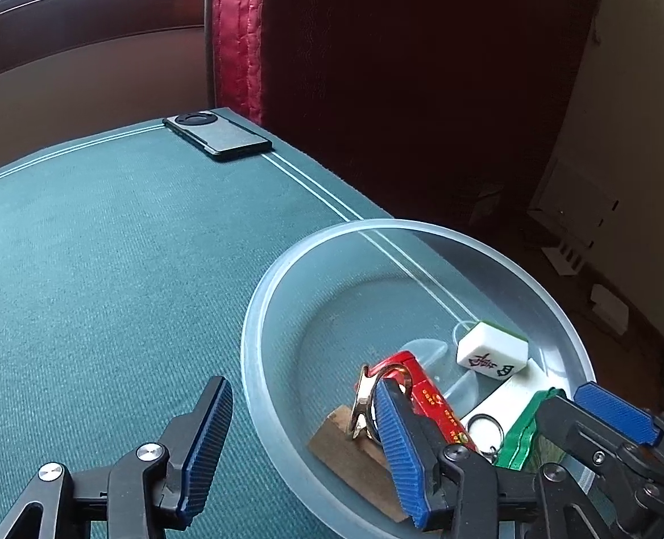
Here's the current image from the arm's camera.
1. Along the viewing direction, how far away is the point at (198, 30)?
It's 50.0 centimeters away.
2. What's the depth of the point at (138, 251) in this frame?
Approximately 22.7 centimeters.
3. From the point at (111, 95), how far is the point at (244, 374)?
Close to 58.9 centimeters.
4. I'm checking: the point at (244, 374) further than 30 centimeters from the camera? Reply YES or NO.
NO.
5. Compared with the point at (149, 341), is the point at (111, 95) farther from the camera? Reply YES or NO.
YES.
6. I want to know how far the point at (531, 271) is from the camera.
Its depth is about 151.3 centimeters.
